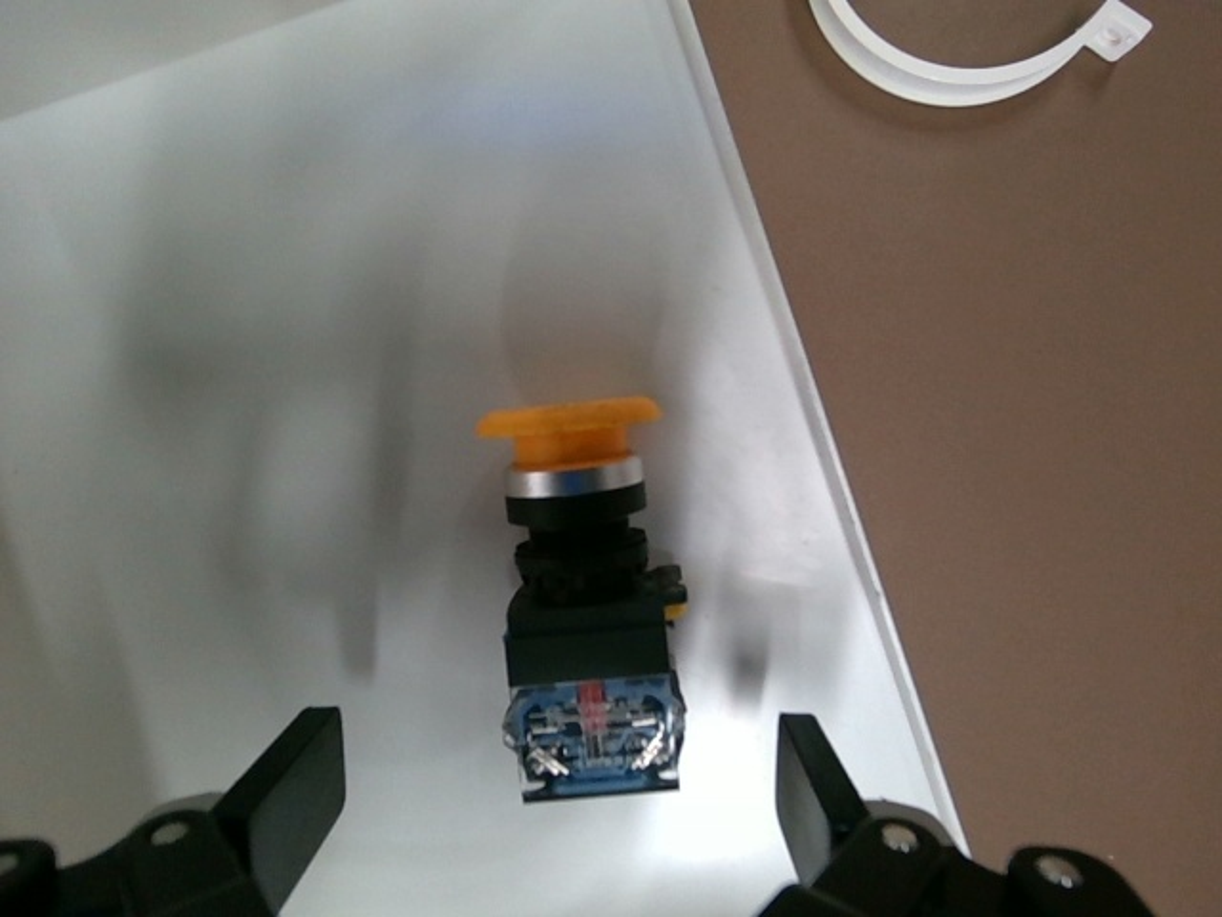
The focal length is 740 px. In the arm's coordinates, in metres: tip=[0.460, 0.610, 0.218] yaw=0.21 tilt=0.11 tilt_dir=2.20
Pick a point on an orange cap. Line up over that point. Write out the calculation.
Orange cap: at (583, 434)
Going straight down, the gripper lands at: (567, 730)
Gap right in the image ≈ 0.006 m
Gap up in the image ≈ 0.065 m
Image right, in the arm's axes = (cos(yaw), sin(yaw)) = (cos(0.21), sin(0.21)) = (0.978, 0.208)
Image up, in the arm's axes = (-sin(yaw), cos(yaw)) = (-0.208, 0.978)
Move = gap right × image right + gap up × image up = 0.006 × (0.978, 0.208) + 0.065 × (-0.208, 0.978) = (-0.008, 0.065) m
Goal = tip + move = (0.460, 0.610) + (-0.008, 0.065) = (0.452, 0.675) m
Length of the move = √((-0.008)² + 0.065²) = 0.065 m
Lined up already (within 0.02 m)? 0.065 ≥ 0.02, so no
